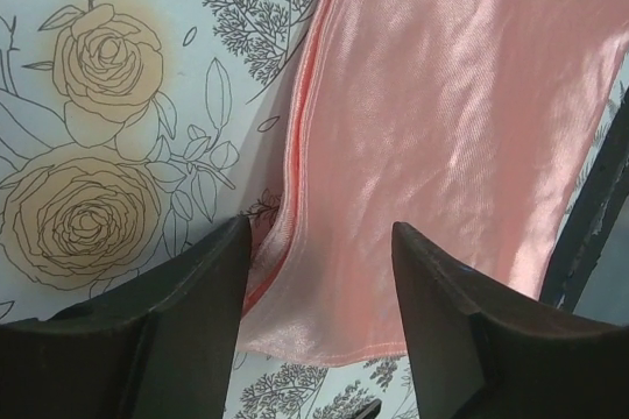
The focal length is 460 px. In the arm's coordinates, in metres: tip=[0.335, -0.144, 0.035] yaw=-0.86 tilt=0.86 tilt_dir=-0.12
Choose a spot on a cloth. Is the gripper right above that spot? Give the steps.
Cloth: pixel (478, 15)
Going straight down, the gripper lands at: (285, 213)
Offset right in the image: about 0.099 m
Offset up in the image: about 0.066 m
Image right, in the arm's axes = (cos(yaw), sin(yaw)) = (cos(-0.86), sin(-0.86)) = (0.652, -0.758)
Image up, in the arm's axes = (-sin(yaw), cos(yaw)) = (0.758, 0.652)
Move = offset right * image right + offset up * image up = 0.099 * (0.652, -0.758) + 0.066 * (0.758, 0.652) = (0.115, -0.032) m
Goal = tip + move = (0.335, -0.144) + (0.115, -0.032) = (0.450, -0.176) m
Length of the move = sqrt(0.115^2 + (-0.032)^2) = 0.119 m
Lined up (within 0.02 m)? 0.119 >= 0.02, so no
